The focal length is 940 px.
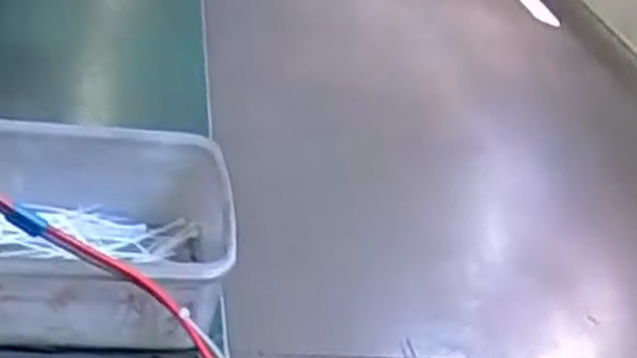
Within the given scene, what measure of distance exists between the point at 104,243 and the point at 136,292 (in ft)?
0.392

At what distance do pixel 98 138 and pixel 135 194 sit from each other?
0.052 metres

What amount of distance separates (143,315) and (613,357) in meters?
1.515

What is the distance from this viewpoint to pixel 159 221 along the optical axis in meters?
0.653

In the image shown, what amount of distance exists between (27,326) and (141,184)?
0.521 ft

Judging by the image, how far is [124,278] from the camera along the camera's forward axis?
49.5cm

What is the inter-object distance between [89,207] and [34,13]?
31.09 inches

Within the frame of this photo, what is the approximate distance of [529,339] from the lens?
6.202 feet

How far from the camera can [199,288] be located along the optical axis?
51.1 cm

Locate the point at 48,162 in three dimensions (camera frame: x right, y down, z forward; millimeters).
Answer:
(-184, -11, 625)

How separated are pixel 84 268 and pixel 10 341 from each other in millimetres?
73

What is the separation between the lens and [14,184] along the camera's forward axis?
0.633 m

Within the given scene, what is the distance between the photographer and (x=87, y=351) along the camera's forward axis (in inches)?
20.75

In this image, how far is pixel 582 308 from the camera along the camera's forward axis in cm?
199.6

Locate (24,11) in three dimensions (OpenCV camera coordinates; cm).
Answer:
(-42.8, -24.4, 133.6)

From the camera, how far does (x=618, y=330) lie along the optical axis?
75.93 inches

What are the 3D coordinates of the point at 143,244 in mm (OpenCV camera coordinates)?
(-116, 44, 613)

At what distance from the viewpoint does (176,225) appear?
2.111ft
